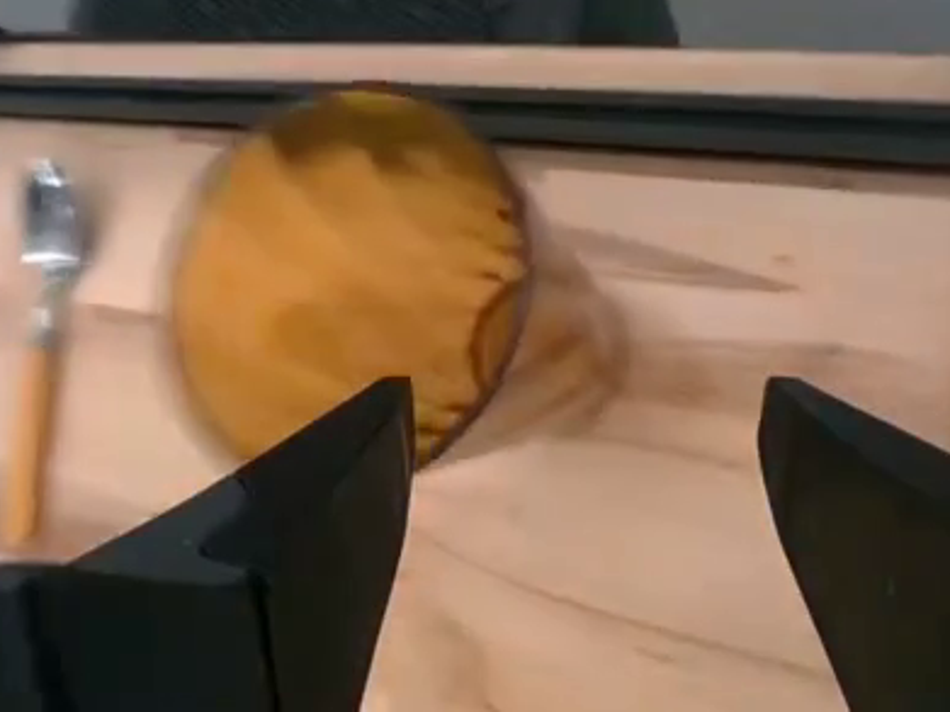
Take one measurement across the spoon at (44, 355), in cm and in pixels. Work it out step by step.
Physical size ≈ 18.6 cm
Endpoints: (31, 537), (59, 169)
Size in pixels = √((59 - 31)² + (537 - 169)²) = 369 px
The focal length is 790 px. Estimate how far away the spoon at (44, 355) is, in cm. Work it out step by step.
Distance from the camera = focal length · physical size / size in pixels = 790 · 18.6 / 369 = 39.8 cm
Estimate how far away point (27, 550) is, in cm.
38.8
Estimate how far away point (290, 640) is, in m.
0.062
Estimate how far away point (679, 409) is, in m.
0.295
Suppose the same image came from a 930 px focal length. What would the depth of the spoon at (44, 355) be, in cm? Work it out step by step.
Distance from the camera = focal length · physical size / size in pixels = 930 · 18.6 / 369 = 46.9 cm
